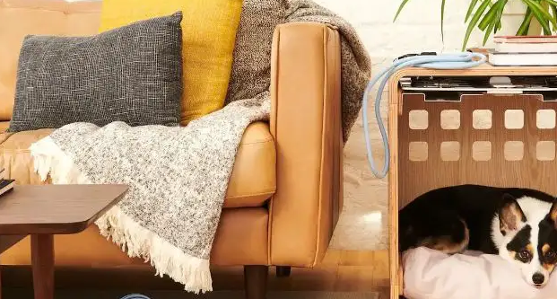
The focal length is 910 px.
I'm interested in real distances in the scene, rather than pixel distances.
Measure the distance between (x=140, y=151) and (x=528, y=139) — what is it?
1114mm

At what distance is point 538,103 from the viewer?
252 centimetres

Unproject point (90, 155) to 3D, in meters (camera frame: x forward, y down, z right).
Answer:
(2.00, 0.01, -0.41)

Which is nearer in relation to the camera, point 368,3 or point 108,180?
point 108,180

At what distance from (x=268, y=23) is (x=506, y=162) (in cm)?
76

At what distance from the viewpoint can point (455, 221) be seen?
2.31 meters

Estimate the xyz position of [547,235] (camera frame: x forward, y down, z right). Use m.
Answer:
(2.09, 0.20, 0.62)

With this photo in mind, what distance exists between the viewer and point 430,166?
2527mm

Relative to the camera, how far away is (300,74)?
200 centimetres

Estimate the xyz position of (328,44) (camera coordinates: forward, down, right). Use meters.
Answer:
(2.05, -0.24, 0.11)

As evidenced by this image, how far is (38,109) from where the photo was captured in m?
2.30

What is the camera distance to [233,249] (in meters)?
2.02

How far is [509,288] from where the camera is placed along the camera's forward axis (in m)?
2.07

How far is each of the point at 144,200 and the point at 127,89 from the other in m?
0.41

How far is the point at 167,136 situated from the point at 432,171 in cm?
85

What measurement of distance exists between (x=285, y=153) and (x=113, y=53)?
570mm

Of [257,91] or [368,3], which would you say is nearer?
[257,91]

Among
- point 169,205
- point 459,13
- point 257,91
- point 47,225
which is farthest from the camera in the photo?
point 459,13

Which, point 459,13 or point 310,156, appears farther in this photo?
point 459,13

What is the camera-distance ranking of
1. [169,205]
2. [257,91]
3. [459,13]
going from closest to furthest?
[169,205] < [257,91] < [459,13]

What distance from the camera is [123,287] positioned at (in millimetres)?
2485

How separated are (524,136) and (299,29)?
0.83 metres

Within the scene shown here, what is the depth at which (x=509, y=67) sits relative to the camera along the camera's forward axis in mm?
2018
